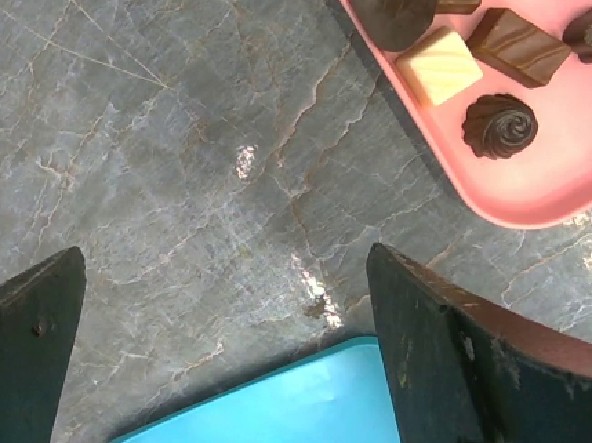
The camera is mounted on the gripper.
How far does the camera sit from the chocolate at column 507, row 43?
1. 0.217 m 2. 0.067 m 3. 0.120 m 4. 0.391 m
1
